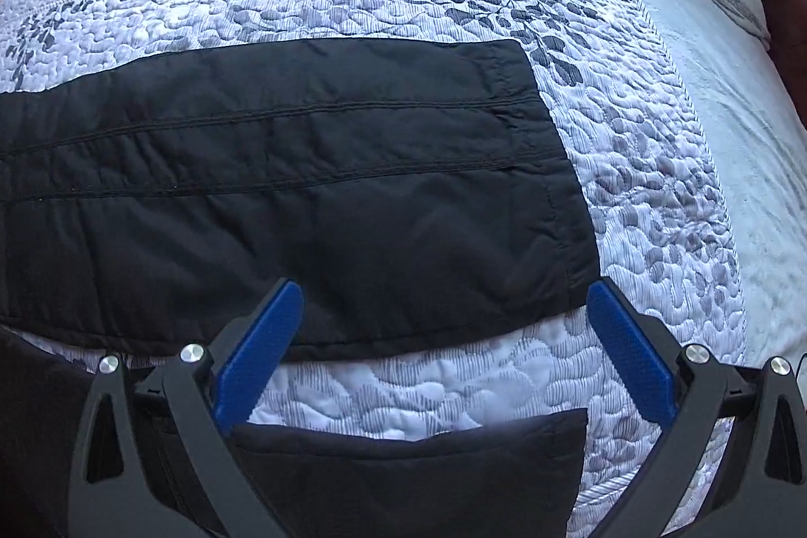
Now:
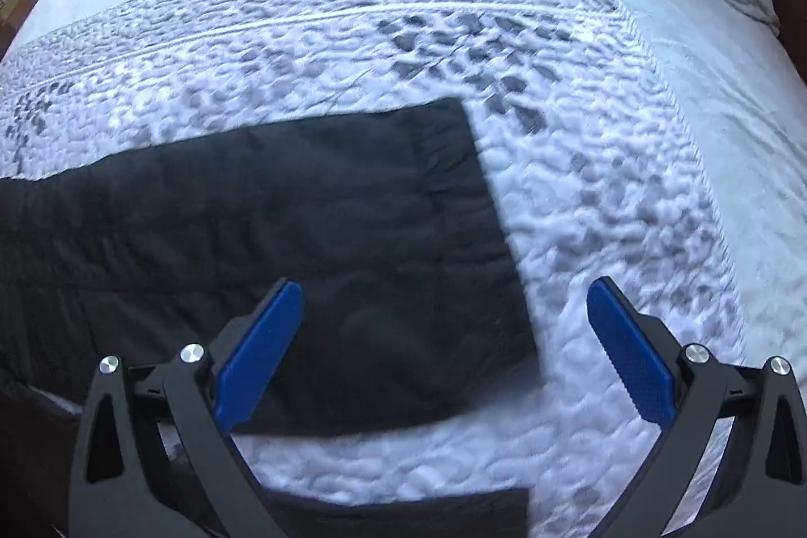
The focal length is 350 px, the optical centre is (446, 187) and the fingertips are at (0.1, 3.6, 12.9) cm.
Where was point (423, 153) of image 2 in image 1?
[488, 79]
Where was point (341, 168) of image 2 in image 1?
[411, 82]
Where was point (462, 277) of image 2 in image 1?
[531, 185]
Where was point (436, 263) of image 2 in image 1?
[507, 171]
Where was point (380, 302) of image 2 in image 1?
[456, 203]
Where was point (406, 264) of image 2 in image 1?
[477, 170]
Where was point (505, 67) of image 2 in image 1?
[545, 29]
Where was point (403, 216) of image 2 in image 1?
[473, 128]
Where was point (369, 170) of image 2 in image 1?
[439, 86]
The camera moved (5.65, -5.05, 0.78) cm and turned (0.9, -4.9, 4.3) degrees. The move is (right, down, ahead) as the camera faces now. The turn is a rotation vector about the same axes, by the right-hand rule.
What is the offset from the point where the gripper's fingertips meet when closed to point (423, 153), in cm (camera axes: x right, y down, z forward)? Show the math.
In image 1: (488, 79)
Lens distortion: small
Without the rotation = (488, 79) rotated by (-0.9, 4.9, -4.3) degrees = (510, 80)
Parallax in x = 510 - 423 = 87 px
Pixels from centre = 510 - 446 = 64 px
Depth = (focal length * move right - pixels from centre * move ahead) / parallax = (350 * 5.65 - 64 * 0.78) / 87 = (1977.5 - 49.92) / 87 = 1927.58 / 87 = 22.2 cm
Right of the camera = (x - centre x) * depth / focal length = (423 - 446) * 22.2 / 350 = -1.5 cm
Down from the camera = (y - centre y) * depth / focal length = (153 - 187) * 22.2 / 350 = -2.2 cm
Offset = (right, down, depth) - fingertips = (-1.5, -2.2, 22.2) - (0.1, 3.6, 12.9) = (-1.6, -5.8, 9.3) cm
Is that point where the fingertips would close? no
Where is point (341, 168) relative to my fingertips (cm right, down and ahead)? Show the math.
In image 1: (411, 82)
Lens distortion: small
Without the rotation = (411, 82) rotated by (-0.9, 4.9, -4.3) degrees = (434, 90)
Parallax in x = 434 - 341 = 93 px
Pixels from centre = 434 - 446 = -12 px
Depth = (focal length * move right - pixels from centre * move ahead) / parallax = (350 * 5.65 - (-12) * 0.78) / 93 = (1977.5 - (-9.36)) / 93 = 1986.86 / 93 = 21.4 cm
Right of the camera: about -6.7 cm
Down from the camera: about -1.2 cm
Offset = (right, down, depth) - fingertips = (-6.7, -1.2, 21.4) - (0.1, 3.6, 12.9) = (-6.8, -4.8, 8.5) cm
Is that point where the fingertips would close? no
